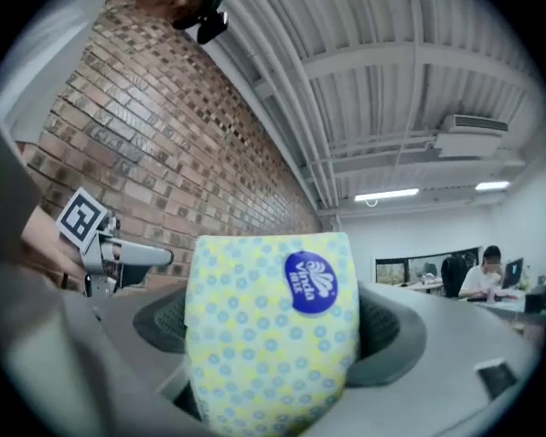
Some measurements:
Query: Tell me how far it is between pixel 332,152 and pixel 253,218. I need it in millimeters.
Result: 1690 millimeters
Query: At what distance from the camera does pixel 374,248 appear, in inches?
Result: 113 inches
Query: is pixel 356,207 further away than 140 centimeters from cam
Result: yep
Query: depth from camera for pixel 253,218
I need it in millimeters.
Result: 1023 millimeters
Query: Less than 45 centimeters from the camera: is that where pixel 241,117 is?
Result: nope
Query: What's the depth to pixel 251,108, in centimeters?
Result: 106 centimeters
